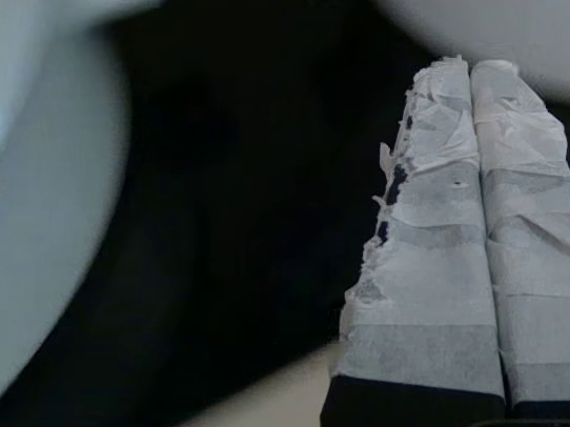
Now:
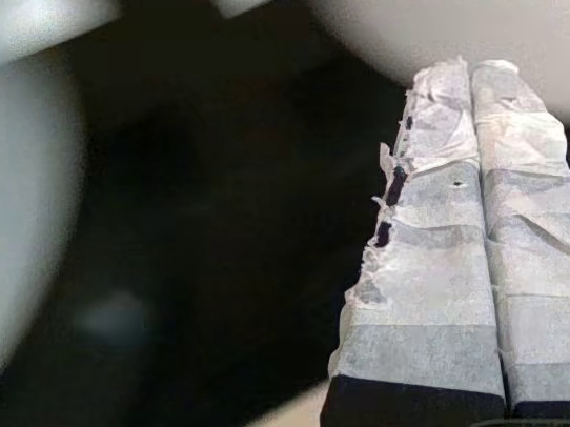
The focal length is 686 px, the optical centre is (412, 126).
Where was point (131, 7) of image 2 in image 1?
out of view
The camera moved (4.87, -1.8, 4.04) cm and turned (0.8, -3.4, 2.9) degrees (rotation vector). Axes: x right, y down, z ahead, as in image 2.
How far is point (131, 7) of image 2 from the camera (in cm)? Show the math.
Same point in image 1: out of view, so can't triangulate
Depth ≈ 39.3 cm
